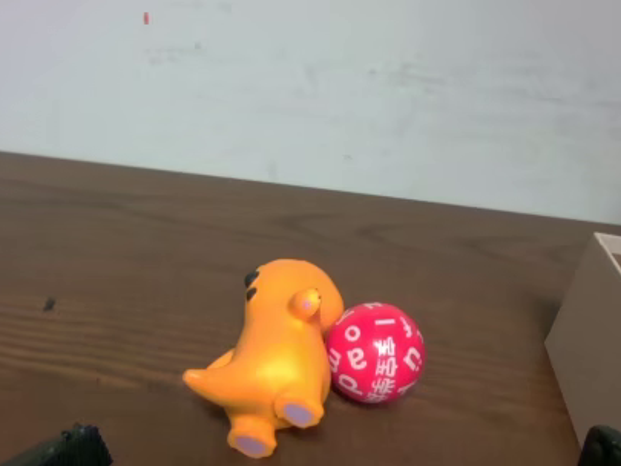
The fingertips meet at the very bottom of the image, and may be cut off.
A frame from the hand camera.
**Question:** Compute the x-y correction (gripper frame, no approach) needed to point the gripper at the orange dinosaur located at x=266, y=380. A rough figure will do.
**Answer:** 3 cm left / 9 cm down

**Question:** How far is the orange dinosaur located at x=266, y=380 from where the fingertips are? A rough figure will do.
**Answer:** 16 cm

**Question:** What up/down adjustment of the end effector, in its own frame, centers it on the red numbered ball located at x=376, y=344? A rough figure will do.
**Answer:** 9 cm down

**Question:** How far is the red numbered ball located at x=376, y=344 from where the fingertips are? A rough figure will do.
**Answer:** 20 cm

